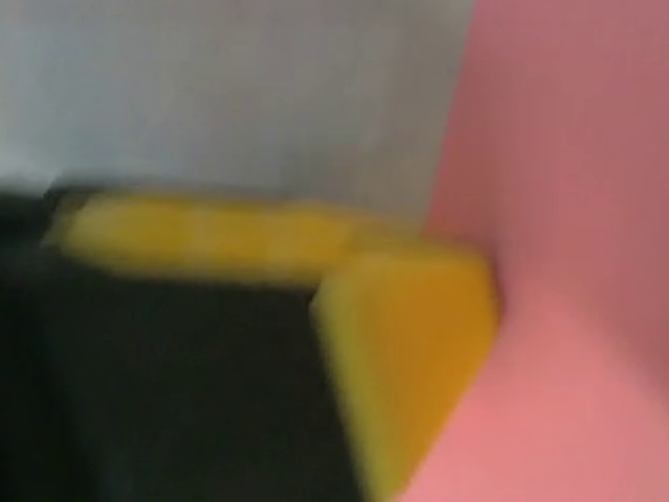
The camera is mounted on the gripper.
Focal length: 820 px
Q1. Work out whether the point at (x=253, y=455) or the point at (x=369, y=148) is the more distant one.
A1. The point at (x=369, y=148)

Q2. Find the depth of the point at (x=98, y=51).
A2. 7.8 in

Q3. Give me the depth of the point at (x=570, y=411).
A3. 5.0 in

